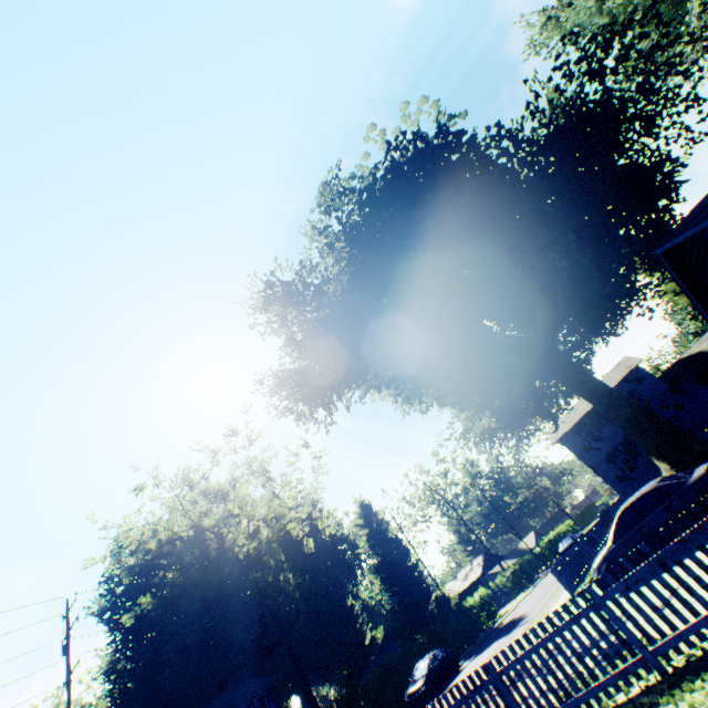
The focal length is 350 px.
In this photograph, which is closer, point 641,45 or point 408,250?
point 408,250

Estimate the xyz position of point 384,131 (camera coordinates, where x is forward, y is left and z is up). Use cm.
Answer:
(2431, -209, 1531)

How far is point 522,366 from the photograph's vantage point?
2612 cm

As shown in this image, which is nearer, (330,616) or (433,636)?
(433,636)

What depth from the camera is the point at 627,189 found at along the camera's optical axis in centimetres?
1958

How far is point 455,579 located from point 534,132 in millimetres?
63178

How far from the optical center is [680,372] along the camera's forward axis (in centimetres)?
3228

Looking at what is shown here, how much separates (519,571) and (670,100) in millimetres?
50681

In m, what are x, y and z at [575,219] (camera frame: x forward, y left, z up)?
(19.91, -12.47, 7.56)

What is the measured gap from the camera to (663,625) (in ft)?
22.0

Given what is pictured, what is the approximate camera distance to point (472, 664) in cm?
2078

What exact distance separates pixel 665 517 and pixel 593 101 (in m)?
20.8

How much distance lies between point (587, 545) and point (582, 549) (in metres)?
1.15

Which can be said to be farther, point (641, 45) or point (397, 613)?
point (397, 613)

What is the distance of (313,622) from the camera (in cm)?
5441

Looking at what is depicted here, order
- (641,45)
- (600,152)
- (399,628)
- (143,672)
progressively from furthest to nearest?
(143,672) → (399,628) → (641,45) → (600,152)

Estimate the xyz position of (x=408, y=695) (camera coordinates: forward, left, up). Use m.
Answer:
(20.81, -3.22, -20.06)

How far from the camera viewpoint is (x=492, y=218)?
16953mm

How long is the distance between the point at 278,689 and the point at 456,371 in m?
60.8

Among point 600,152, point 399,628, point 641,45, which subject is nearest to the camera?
point 600,152

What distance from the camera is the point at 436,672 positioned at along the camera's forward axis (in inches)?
855

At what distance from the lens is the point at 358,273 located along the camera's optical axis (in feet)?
72.9

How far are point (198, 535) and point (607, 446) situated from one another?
3693 centimetres
